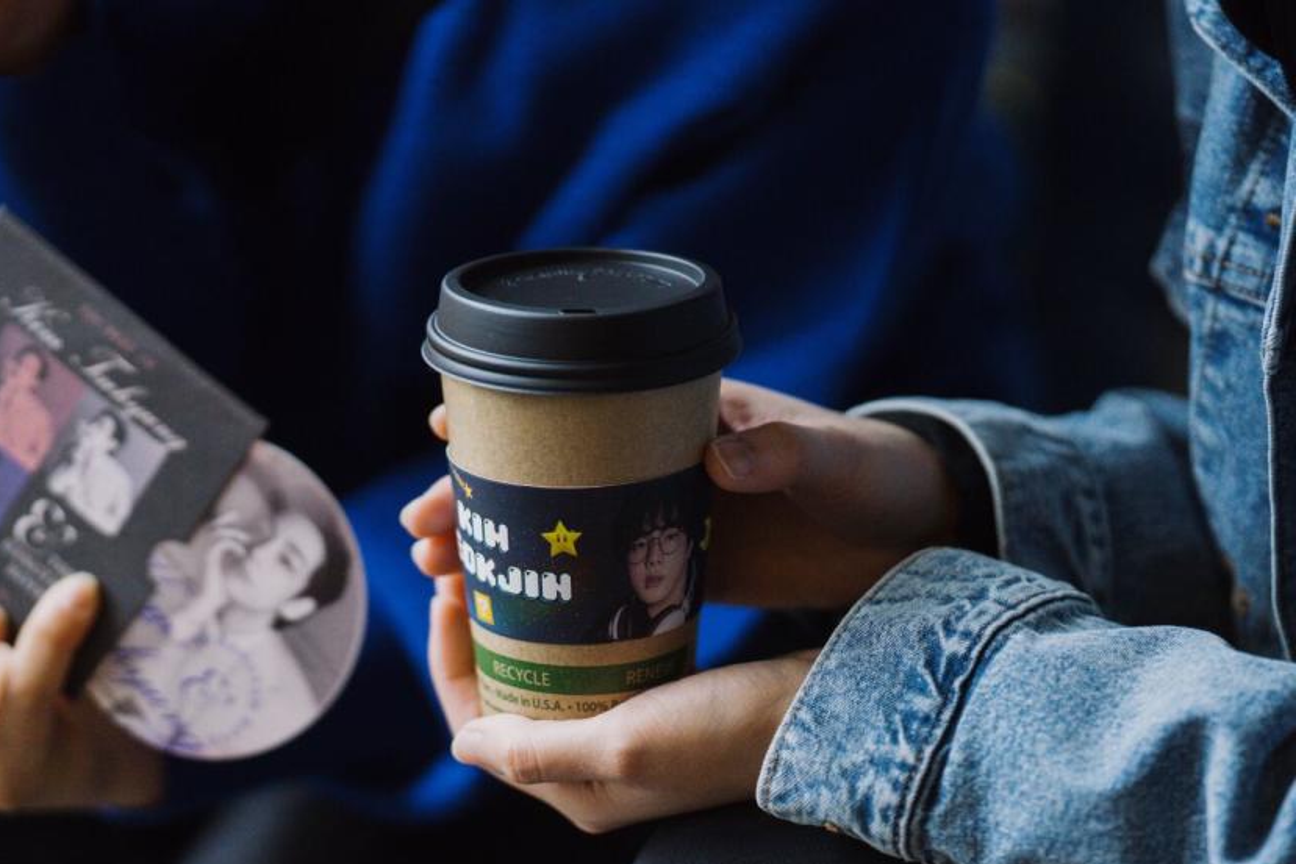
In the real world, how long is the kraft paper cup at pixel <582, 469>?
13.5 cm
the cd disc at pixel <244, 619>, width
10.8 cm
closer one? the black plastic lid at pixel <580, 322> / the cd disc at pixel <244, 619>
the black plastic lid
